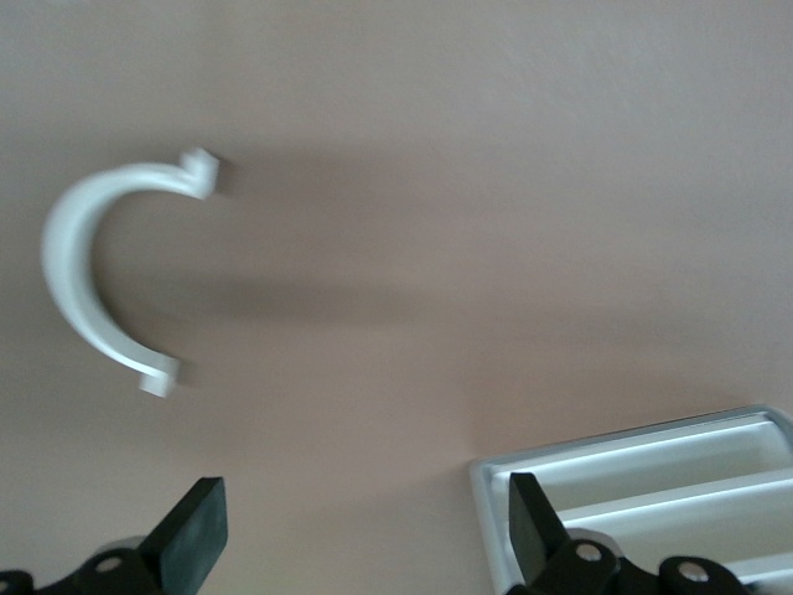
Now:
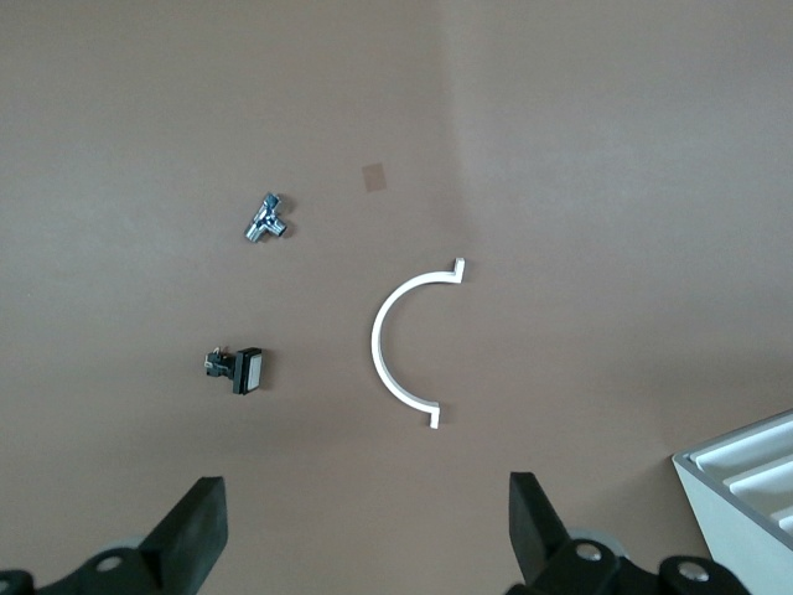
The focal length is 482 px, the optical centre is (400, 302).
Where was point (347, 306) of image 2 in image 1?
[23, 195]
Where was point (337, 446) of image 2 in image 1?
[25, 390]
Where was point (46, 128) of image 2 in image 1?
out of view
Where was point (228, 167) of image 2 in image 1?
out of view
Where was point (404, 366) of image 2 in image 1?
[120, 298]
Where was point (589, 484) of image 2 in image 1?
[368, 476]
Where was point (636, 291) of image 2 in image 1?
[474, 248]
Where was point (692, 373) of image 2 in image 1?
[525, 369]
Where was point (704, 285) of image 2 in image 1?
[572, 257]
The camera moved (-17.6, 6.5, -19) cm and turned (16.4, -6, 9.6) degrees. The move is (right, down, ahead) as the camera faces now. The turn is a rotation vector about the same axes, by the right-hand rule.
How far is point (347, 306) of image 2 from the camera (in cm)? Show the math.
In image 1: (23, 195)
Lens distortion: small
Without the rotation = (23, 195) rotated by (-16.4, 6, -9.6) degrees = (99, 392)
Disparity in x = 99 - 347 = -248 px
Pixels from centre = 99 - 400 = -301 px
Depth = (focal length × move right - pixels from centre × move ahead) / disparity = (482 × (-17.6) - (-301) × (-19)) / (-248) = (-8483.2 - 5719) / (-248) = -14202.2 / (-248) = 57.3 cm
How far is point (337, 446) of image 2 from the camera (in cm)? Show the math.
In image 1: (25, 390)
Lens distortion: small
Without the rotation = (25, 390) rotated by (-16.4, 6, -9.6) degrees = (95, 594)
Disparity in x = 95 - 337 = -242 px
Pixels from centre = 95 - 400 = -305 px
Depth = (focal length × move right - pixels from centre × move ahead) / disparity = (482 × (-17.6) - (-305) × (-19)) / (-242) = (-8483.2 - 5795) / (-242) = -14278.2 / (-242) = 59.0 cm
